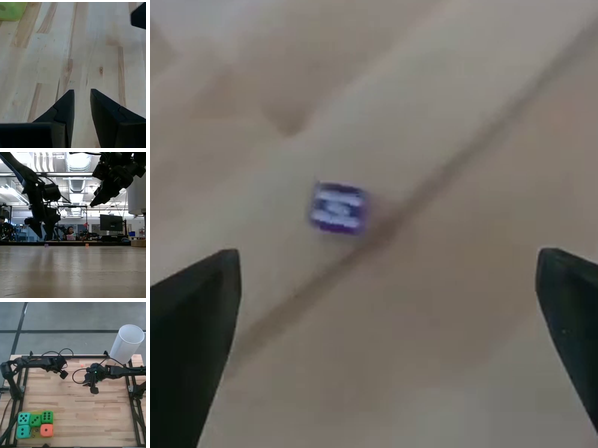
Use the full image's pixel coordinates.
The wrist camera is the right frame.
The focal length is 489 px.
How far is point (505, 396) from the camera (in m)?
0.142
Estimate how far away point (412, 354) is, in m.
0.144
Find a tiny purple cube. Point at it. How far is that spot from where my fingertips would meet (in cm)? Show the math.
Where the fingertips would meet: pixel (393, 267), depth ≈ 11.0 cm
Tiny purple cube: pixel (338, 208), depth ≈ 13.4 cm
Ahead = object depth − fingertip depth = 13.4 − 11.0 = 2.4 cm
Right of the fingertips ≈ -1.3 cm
Down from the fingertips ≈ -1.2 cm
Total distance = √(ahead² + right² + down²) = √(2.4² + (-1.3)² + (-1.2)²) = 3.0 cm
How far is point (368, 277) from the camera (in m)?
0.146
